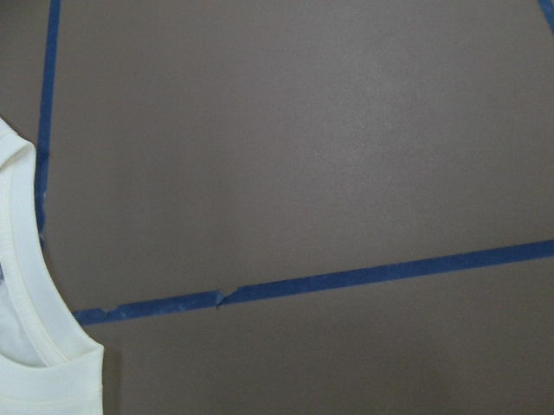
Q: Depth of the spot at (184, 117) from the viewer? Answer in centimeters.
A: Roughly 30.3 cm from the viewpoint.
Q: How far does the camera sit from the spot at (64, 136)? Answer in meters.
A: Roughly 0.308 m from the viewpoint.
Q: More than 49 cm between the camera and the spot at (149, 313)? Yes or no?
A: no
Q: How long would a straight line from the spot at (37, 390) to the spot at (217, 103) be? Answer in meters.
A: Roughly 0.225 m.
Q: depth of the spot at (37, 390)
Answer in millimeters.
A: It's about 244 mm away.
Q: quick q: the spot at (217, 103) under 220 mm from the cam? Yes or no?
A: no
